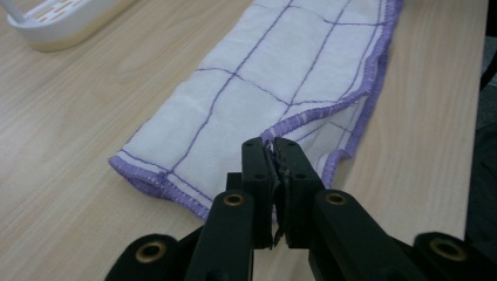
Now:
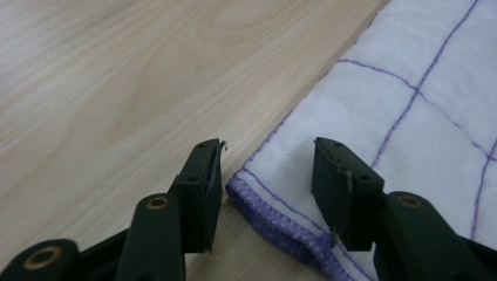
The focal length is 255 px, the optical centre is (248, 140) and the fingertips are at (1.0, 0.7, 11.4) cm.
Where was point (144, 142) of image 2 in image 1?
[66, 156]
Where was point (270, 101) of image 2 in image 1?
[153, 111]
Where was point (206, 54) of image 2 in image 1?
[110, 92]
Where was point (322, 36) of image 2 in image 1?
[193, 62]
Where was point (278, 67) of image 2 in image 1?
[160, 89]
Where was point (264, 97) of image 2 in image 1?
[149, 110]
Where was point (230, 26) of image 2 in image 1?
[127, 70]
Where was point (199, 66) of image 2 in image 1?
[105, 101]
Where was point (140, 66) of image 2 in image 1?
[64, 110]
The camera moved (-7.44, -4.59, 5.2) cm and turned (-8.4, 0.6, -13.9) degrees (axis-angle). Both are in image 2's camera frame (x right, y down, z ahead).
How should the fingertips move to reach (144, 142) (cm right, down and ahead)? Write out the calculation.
Match in image 1: (66, 156)
Lens distortion: small
Without the rotation = (66, 156) rotated by (8.4, -0.6, 13.9) degrees = (65, 73)
Parallax in x = 65 - 144 = -79 px
Pixels from centre = 65 - 248 = -183 px
Depth = (focal length · move right - pixels from centre · move ahead) / parallax = (255 · (-7.44) - (-183) · 5.2) / (-79) = (-1897.2 - (-951.6)) / (-79) = -945.6 / (-79) = 12.0 cm
Right of the camera = (x - centre x) · depth / focal length = (144 - 248) · 12.0 / 255 = -4.9 cm
Down from the camera = (y - centre y) · depth / focal length = (142 - 140) · 12.0 / 255 = 0.1 cm
Offset = (right, down, depth) - fingertips = (-4.9, 0.1, 12.0) - (1.0, 0.7, 11.4) = (-5.9, -0.6, 0.6) cm
Between the fingers? no
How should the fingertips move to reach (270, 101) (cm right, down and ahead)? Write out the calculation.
Match in image 1: (153, 111)
Lens distortion: small
Without the rotation = (153, 111) rotated by (8.4, -0.6, 13.9) degrees = (161, 49)
Parallax in x = 161 - 270 = -109 px
Pixels from centre = 161 - 248 = -87 px
Depth = (focal length · move right - pixels from centre · move ahead) / parallax = (255 · (-7.44) - (-87) · 5.2) / (-109) = (-1897.2 - (-452.4)) / (-109) = -1444.8 / (-109) = 13.3 cm
Right of the camera = (x - centre x) · depth / focal length = (270 - 248) · 13.3 / 255 = 1.1 cm
Down from the camera = (y - centre y) · depth / focal length = (101 - 140) · 13.3 / 255 = -2.0 cm
Offset = (right, down, depth) - fingertips = (1.1, -2.0, 13.3) - (1.0, 0.7, 11.4) = (0.1, -2.7, 1.9) cm
Between the fingers? no
